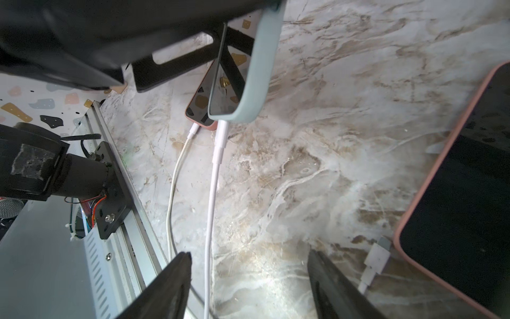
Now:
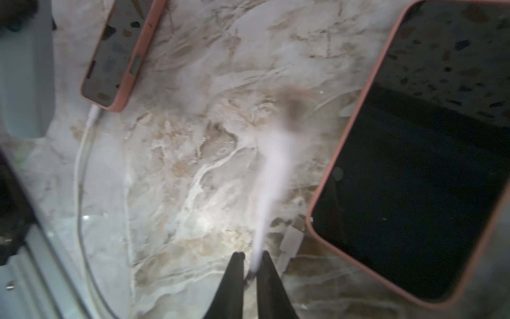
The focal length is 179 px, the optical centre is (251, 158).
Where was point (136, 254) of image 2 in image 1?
[218, 248]
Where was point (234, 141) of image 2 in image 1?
[317, 163]
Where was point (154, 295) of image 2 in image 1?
[233, 287]
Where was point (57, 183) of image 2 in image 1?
[155, 180]
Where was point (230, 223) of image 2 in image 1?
[311, 234]
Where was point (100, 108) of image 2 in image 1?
[199, 126]
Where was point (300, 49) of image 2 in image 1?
[383, 93]
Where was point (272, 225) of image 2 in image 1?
[354, 241]
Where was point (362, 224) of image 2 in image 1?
[457, 252]
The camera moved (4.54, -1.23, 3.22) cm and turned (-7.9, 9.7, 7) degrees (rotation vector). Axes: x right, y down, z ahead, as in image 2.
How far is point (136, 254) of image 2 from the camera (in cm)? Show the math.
In image 1: (218, 248)
Lens distortion: small, but non-square pixels can throw off triangulation
Depth: about 16.0 cm
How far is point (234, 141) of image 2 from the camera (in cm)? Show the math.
In image 1: (317, 163)
Lens distortion: small
Corrected for the turn = (317, 163) rotated by (7.9, -9.7, -7) degrees = (283, 133)
Parallax in x = 283 - 234 = 49 px
Pixels from centre = 283 - 251 = 32 px
Depth = (focal length * move right - pixels from centre * move ahead) / parallax = (179 * 4.54 - 32 * 3.22) / 49 = (812.66 - 103.04) / 49 = 709.62 / 49 = 14.5 cm
